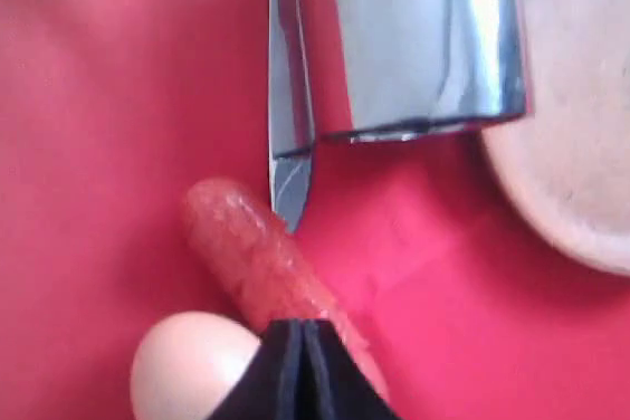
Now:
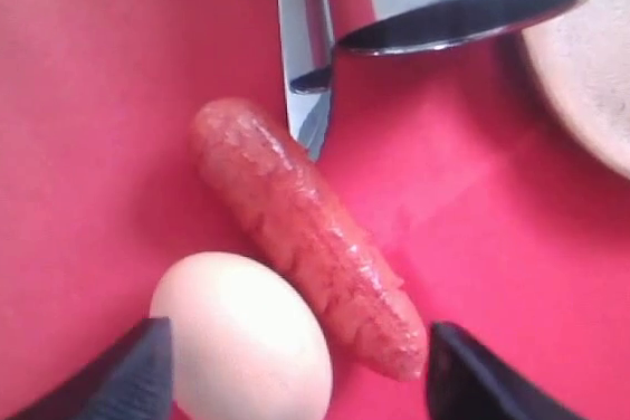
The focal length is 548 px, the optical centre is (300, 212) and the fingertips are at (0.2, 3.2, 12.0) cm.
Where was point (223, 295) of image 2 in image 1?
[204, 356]
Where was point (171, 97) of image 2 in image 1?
[165, 170]
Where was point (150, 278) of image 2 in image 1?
[135, 332]
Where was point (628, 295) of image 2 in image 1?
[572, 359]
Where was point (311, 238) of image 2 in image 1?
[286, 303]
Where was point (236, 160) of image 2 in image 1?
[222, 233]
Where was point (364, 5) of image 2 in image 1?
[343, 111]
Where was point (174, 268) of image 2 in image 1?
[160, 327]
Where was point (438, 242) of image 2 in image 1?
[402, 308]
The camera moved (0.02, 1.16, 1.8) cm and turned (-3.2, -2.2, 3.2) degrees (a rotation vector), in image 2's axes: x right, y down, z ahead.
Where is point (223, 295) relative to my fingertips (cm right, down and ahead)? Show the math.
Match in image 1: (204, 356)
Lens distortion: small
With the camera's turn undone = (204, 356) rotated by (3.2, 2.2, -3.2) degrees = (234, 327)
Shift in y = 327 - 295 = 32 px
Pixels from centre = 327 - 212 = 115 px
Depth = (focal length * move down - pixels from centre * move ahead) / shift = (548 * 1.16 - 115 * 1.8) / 32 = (635.68 - 207) / 32 = 428.68 / 32 = 13.4 cm
Right of the camera = (x - centre x) * depth / focal length = (223 - 300) * 13.4 / 548 = -1.9 cm
Down from the camera = (y - centre y) * depth / focal length = (295 - 212) * 13.4 / 548 = 2.0 cm
From the fingertips = (right, down, depth) - fingertips = (-1.9, 2.0, 13.4) - (0.2, 3.2, 12.0) = (-2.1, -1.2, 1.4) cm
Between the fingers? no
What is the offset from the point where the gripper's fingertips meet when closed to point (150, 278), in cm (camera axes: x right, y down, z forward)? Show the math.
Match in image 1: (135, 332)
Lens distortion: small
With the camera's turn undone = (135, 332) rotated by (3.2, 2.2, -3.2) degrees = (165, 307)
Shift in y = 307 - 278 = 29 px
Pixels from centre = 307 - 212 = 95 px
Depth = (focal length * move down - pixels from centre * move ahead) / shift = (548 * 1.16 - 95 * 1.8) / 29 = (635.68 - 171) / 29 = 464.68 / 29 = 16.0 cm
Right of the camera = (x - centre x) * depth / focal length = (150 - 300) * 16.0 / 548 = -4.4 cm
Down from the camera = (y - centre y) * depth / focal length = (278 - 212) * 16.0 / 548 = 1.9 cm
From the fingertips = (right, down, depth) - fingertips = (-4.4, 1.9, 16.0) - (0.2, 3.2, 12.0) = (-4.6, -1.3, 4.0) cm
Between the fingers? no
